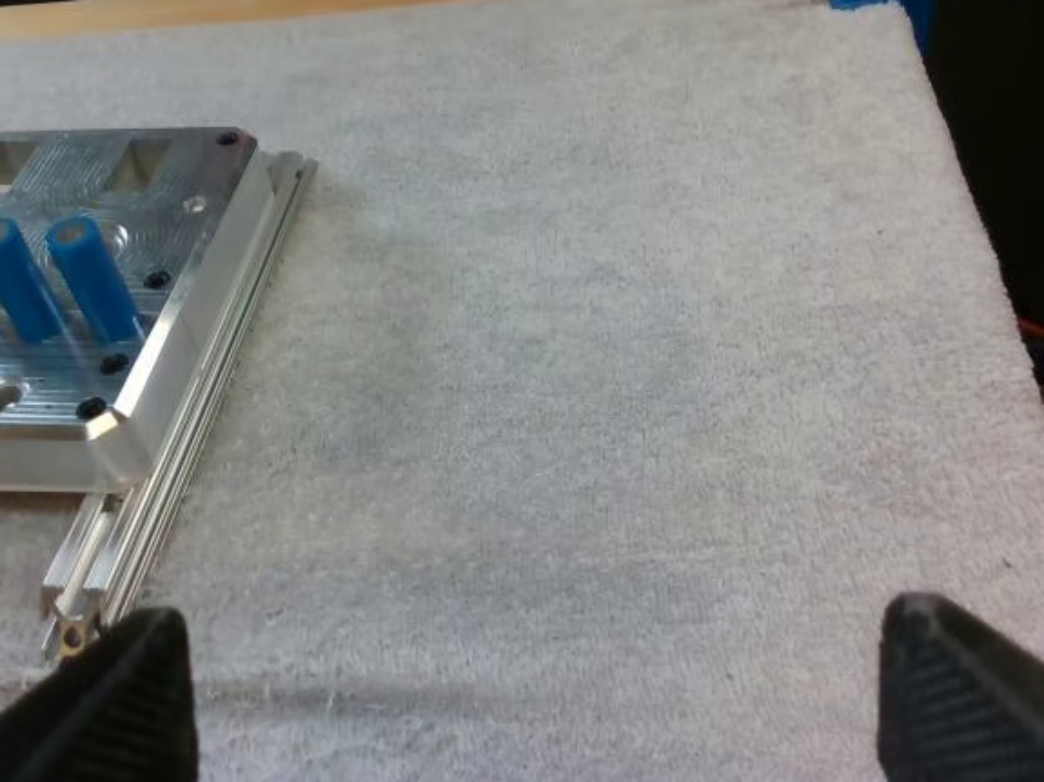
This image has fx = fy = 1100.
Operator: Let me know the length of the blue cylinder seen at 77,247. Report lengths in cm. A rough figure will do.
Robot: 5 cm.
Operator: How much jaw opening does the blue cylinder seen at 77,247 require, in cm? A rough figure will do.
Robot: 2 cm.
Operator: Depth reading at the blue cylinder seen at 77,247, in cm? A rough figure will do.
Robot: 39 cm.
